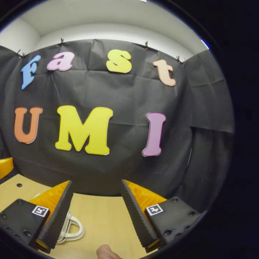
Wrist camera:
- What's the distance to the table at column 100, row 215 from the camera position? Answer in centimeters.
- It's about 44.8 centimeters away.
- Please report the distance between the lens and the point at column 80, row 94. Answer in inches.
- The point at column 80, row 94 sits about 24.6 inches away.
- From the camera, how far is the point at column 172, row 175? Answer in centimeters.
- The depth is 80.9 centimeters.
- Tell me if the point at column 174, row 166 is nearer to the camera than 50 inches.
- Yes
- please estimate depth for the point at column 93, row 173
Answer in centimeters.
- Close to 62.2 centimeters.
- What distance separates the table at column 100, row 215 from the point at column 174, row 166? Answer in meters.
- It's about 0.656 meters.
